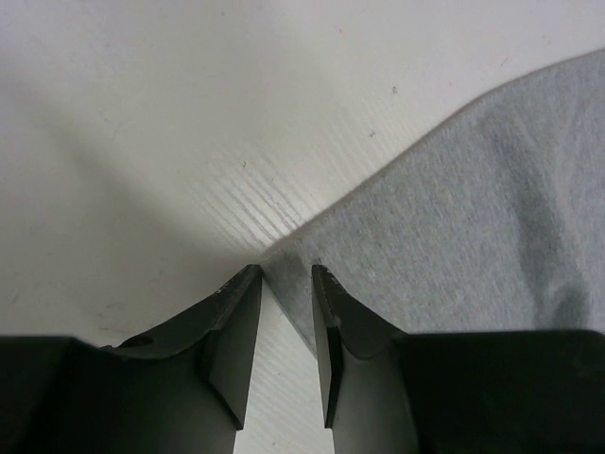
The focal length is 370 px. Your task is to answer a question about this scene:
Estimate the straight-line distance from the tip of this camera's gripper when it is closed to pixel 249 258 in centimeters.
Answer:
1.5

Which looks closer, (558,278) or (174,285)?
(174,285)

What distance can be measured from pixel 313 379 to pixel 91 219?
0.383 feet

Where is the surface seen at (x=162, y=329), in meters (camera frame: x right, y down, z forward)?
(-0.030, 0.022, 0.083)

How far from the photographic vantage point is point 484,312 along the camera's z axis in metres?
0.215

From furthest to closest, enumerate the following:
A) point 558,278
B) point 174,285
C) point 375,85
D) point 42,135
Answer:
point 558,278 > point 375,85 > point 174,285 > point 42,135

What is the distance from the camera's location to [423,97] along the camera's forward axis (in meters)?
0.178

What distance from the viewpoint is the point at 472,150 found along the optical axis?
0.196 metres

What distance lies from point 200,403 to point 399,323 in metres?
0.145

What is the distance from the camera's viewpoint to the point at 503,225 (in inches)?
8.40

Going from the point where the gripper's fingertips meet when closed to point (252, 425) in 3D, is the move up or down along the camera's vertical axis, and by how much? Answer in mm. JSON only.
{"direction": "down", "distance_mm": 68}

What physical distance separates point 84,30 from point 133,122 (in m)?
0.031

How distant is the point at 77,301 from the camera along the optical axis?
5.01 inches

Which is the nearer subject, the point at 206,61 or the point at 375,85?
the point at 206,61

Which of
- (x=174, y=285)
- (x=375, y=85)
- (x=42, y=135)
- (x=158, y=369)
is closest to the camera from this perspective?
(x=158, y=369)

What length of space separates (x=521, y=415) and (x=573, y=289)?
0.282 meters

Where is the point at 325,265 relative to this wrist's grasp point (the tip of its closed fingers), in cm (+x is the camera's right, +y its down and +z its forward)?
(1.8, -0.2, 1.7)

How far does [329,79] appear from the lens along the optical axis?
6.17 inches

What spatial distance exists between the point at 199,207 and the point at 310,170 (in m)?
0.049

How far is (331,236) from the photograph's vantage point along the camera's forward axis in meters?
0.166

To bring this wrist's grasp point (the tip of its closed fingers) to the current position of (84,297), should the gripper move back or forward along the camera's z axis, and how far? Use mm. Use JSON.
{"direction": "back", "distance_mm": 21}

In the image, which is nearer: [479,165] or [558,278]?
[479,165]

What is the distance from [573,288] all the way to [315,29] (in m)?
0.241

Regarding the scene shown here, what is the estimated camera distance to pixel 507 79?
20.1 cm

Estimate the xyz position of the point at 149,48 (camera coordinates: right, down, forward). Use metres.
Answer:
(-0.051, -0.064, 0.127)

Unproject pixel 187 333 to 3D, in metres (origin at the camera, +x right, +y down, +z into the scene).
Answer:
(-0.023, 0.022, 0.080)

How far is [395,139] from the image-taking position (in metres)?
0.174
